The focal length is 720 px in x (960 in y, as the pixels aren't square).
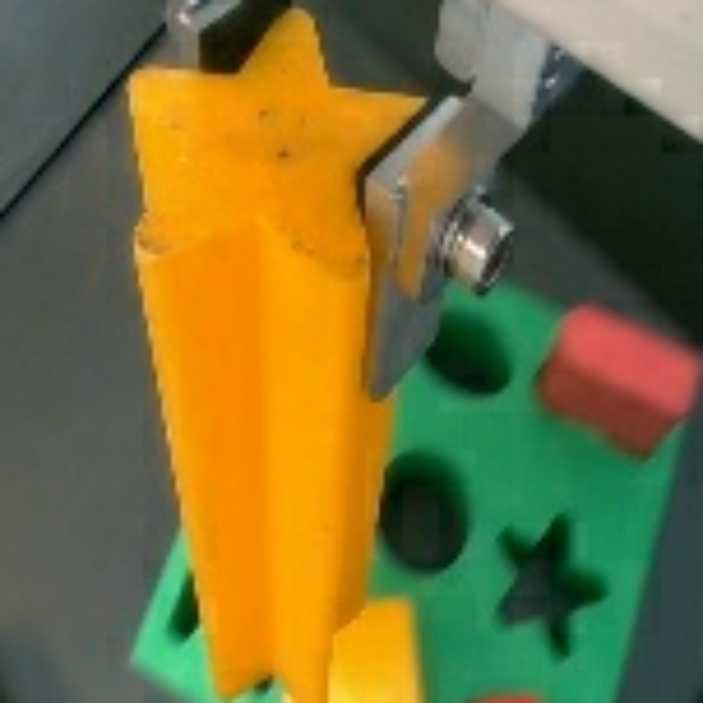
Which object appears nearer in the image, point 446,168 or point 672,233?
point 446,168

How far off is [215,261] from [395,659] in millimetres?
232

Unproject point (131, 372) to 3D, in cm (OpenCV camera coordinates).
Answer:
(-14.8, 1.0, 47.4)

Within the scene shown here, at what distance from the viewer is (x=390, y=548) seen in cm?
42.5

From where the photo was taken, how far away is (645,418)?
362mm

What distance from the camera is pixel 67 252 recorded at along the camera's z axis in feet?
1.654

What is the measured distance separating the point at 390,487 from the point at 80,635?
20.2 cm

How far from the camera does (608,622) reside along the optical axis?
368 millimetres

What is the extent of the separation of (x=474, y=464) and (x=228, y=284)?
0.946ft

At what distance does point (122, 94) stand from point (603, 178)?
34.1 centimetres

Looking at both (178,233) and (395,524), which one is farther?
(395,524)

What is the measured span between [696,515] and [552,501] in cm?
10.3

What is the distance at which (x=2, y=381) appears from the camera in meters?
0.477

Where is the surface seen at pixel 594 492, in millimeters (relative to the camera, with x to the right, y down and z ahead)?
(126, 56, 388)

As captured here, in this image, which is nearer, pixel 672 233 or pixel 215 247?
pixel 215 247

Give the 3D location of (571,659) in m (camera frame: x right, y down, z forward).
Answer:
(0.108, 0.115, 0.363)

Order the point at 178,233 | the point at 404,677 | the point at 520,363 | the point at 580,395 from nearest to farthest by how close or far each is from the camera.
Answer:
the point at 178,233, the point at 404,677, the point at 580,395, the point at 520,363

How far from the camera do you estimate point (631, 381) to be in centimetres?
35.2

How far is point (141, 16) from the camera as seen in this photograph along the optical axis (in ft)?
1.786

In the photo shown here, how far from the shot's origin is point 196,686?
1.198 feet

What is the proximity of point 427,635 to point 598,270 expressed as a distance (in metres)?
0.218

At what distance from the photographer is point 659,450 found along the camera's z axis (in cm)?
39.4

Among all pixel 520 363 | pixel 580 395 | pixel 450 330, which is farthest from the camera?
pixel 450 330
